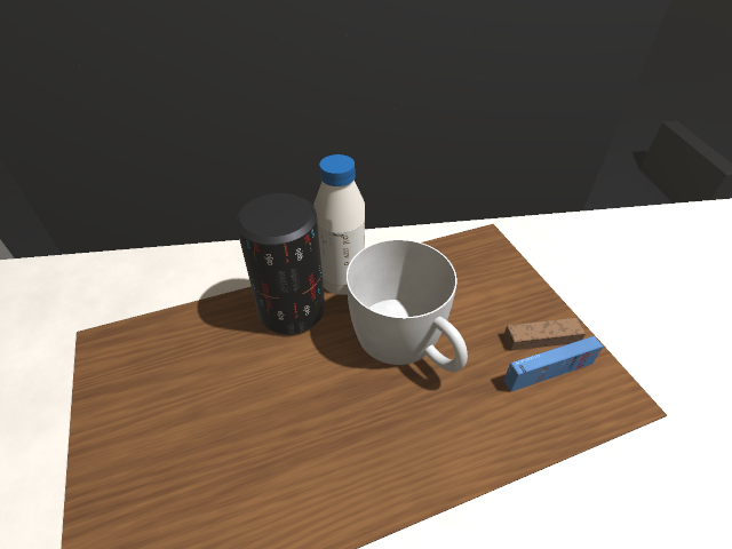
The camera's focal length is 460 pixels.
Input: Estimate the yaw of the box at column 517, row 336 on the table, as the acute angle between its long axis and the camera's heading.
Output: 82°.
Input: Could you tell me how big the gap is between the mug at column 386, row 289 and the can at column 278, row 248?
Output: 2.7 cm.
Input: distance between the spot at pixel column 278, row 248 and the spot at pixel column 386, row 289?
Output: 13.9 cm.
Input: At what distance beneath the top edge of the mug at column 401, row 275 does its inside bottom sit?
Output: 7.3 cm.
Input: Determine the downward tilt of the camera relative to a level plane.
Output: 45°.
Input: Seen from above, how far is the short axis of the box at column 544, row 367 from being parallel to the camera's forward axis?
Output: 20°.
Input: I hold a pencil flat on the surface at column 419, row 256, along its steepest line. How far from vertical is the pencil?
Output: 2°.
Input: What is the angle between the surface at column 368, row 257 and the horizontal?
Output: 89°.
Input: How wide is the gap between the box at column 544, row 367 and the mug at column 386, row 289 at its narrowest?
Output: 4.2 cm.
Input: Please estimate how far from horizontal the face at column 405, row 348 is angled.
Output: 83°.
